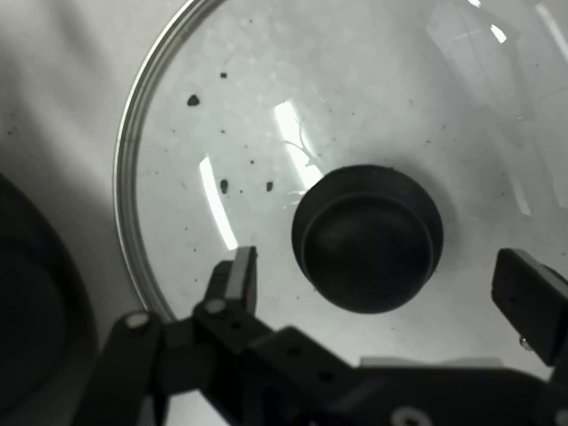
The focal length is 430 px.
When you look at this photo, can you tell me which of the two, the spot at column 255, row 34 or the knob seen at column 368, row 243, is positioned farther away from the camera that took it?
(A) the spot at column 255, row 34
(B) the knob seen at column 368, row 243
(A) the spot at column 255, row 34
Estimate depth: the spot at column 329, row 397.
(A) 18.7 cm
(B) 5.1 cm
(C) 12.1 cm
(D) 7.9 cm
(D) 7.9 cm
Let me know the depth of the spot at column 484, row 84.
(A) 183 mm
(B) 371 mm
(A) 183 mm
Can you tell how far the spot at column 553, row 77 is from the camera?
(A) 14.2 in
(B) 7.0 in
(B) 7.0 in
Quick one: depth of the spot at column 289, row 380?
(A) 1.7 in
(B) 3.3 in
(B) 3.3 in
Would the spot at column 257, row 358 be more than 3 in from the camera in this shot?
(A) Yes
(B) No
(A) Yes
